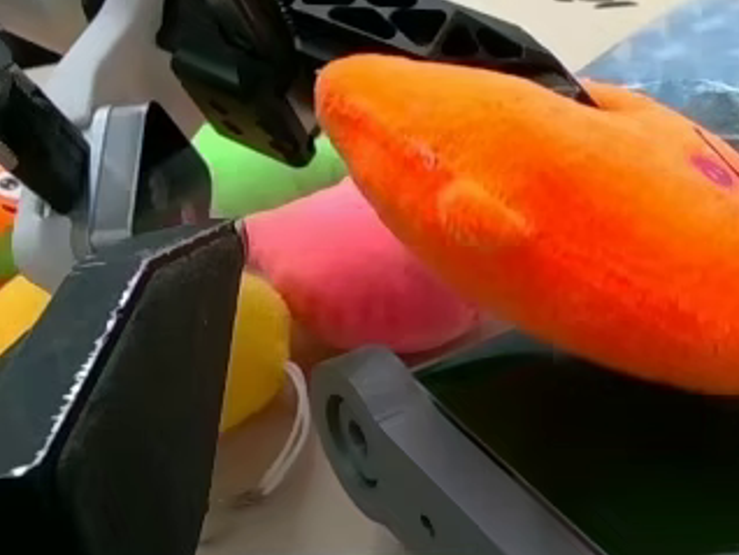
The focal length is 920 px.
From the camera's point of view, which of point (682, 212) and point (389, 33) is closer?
point (682, 212)

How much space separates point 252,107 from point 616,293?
0.342 ft

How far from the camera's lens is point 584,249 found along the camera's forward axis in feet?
0.56

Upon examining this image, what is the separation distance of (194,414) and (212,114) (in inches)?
6.80

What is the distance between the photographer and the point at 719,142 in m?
0.20

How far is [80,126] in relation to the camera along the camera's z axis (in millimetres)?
220

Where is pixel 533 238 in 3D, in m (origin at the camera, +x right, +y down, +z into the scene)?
(0.031, -0.007, 0.170)

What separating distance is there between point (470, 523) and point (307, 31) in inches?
4.64

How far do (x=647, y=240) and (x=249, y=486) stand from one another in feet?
0.52

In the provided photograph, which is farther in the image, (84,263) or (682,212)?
(682,212)

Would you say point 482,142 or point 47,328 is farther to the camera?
point 482,142

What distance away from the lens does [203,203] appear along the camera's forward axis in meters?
0.25

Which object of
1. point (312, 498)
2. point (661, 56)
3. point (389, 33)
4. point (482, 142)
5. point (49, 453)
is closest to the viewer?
point (49, 453)

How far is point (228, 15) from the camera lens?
0.21 metres

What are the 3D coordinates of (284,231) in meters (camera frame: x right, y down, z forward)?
(-0.028, -0.016, 0.318)

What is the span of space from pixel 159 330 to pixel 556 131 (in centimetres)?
11.3

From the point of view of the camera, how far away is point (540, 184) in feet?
0.56

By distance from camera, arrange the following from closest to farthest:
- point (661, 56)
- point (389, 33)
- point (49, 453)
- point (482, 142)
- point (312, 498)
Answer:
point (49, 453), point (482, 142), point (389, 33), point (312, 498), point (661, 56)

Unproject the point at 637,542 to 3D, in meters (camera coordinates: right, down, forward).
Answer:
(0.051, 0.051, 0.175)

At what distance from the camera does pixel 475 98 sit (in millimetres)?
174

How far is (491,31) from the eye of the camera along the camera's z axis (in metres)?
0.21

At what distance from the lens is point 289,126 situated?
0.23 m

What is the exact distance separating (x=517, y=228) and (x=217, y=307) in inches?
3.40
